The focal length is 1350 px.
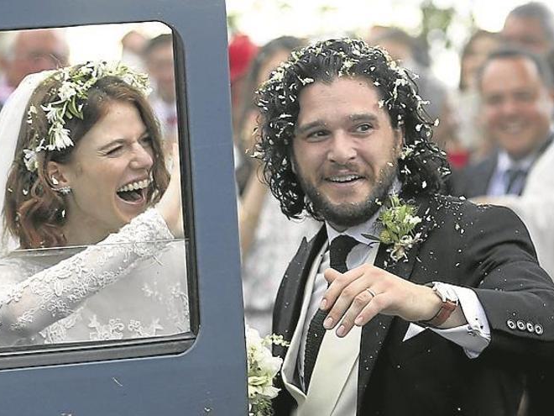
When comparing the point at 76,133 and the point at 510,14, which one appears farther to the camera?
the point at 510,14

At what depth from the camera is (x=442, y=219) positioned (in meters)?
3.04

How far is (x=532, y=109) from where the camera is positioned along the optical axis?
6270 mm

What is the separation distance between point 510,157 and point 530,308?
3.63m

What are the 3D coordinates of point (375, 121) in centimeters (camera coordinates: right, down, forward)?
(22, -20, 308)

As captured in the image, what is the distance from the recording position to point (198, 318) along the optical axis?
8.42ft

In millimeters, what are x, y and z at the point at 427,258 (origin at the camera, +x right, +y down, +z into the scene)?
(331, 111, 2974)

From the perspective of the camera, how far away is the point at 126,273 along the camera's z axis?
8.62ft

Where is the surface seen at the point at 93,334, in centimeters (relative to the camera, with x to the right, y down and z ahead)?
(-35, 24, 259)

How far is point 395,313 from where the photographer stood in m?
2.60

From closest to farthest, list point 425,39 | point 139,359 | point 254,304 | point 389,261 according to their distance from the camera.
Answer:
point 139,359 < point 389,261 < point 254,304 < point 425,39

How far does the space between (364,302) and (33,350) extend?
63 centimetres

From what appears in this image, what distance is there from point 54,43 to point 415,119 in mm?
953

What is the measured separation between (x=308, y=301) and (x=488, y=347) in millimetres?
616

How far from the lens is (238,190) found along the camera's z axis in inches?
218

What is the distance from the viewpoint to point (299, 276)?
331 centimetres

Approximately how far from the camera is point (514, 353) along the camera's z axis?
109 inches

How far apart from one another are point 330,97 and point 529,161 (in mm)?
3331

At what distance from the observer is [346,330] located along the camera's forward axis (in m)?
2.53

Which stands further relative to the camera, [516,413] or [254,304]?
[254,304]

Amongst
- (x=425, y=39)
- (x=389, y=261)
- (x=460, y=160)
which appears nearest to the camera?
(x=389, y=261)

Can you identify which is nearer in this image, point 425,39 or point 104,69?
point 104,69

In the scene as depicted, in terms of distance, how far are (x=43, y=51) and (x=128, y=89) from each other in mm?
189
